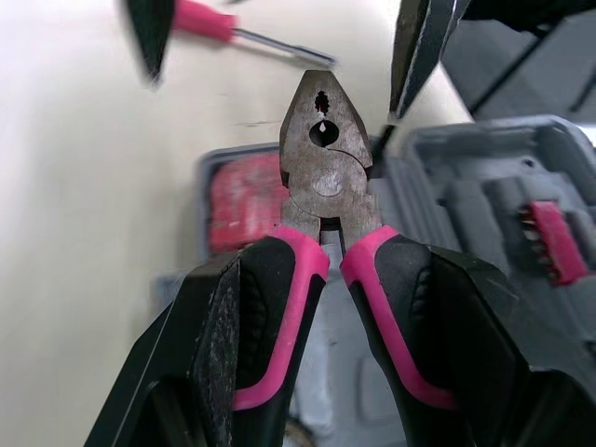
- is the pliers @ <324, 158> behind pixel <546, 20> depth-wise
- no
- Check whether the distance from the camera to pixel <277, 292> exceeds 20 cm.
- no
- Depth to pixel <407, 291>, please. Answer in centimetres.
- 7.4 cm
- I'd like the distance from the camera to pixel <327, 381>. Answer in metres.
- 0.165 m
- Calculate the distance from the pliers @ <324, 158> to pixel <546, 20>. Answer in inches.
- 39.5 in
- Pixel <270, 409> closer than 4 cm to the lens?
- no
